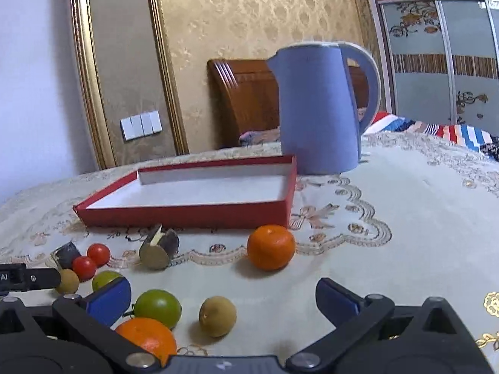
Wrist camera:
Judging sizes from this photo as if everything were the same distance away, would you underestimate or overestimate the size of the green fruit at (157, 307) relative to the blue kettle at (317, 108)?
overestimate
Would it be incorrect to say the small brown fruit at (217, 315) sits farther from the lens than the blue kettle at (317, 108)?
yes
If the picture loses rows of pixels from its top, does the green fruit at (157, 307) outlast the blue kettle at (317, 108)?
yes
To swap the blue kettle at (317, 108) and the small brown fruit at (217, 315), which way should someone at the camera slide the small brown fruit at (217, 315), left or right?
right
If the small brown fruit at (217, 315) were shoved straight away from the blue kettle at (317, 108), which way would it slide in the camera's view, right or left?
left
